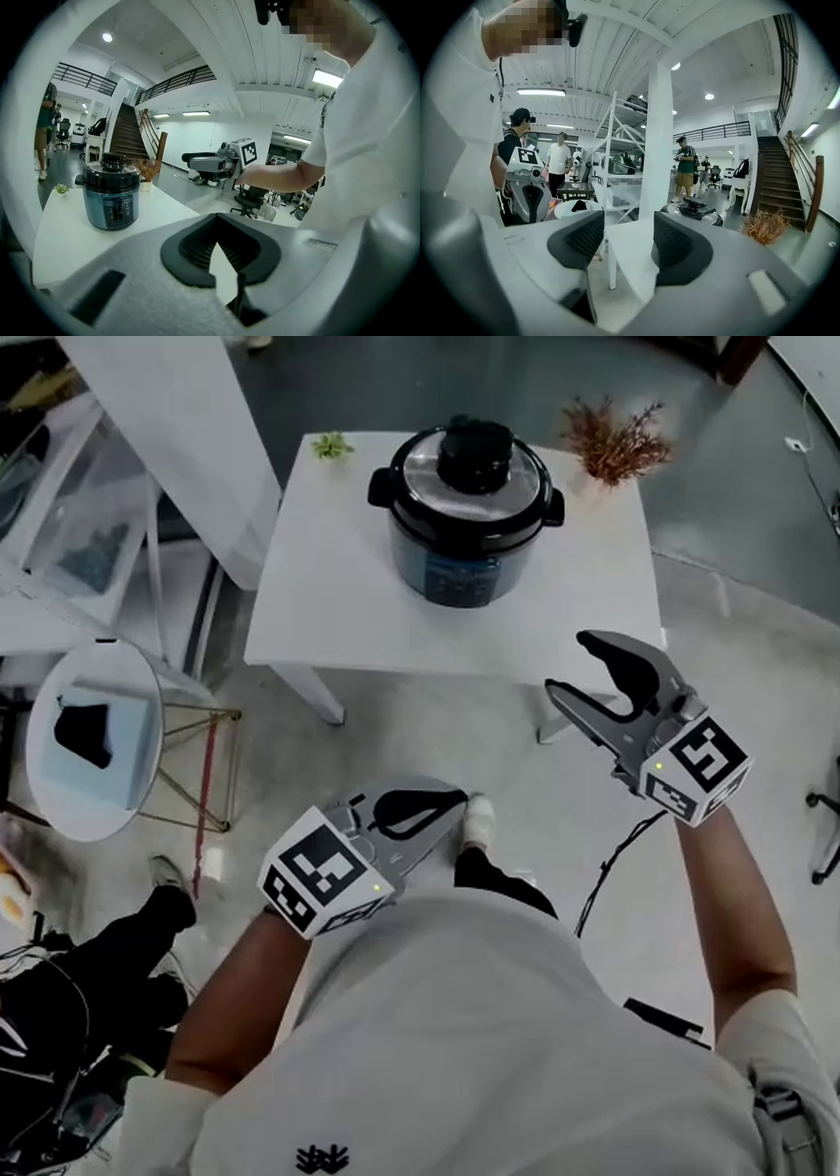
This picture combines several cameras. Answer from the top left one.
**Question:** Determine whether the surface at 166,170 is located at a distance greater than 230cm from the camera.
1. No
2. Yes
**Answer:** 2

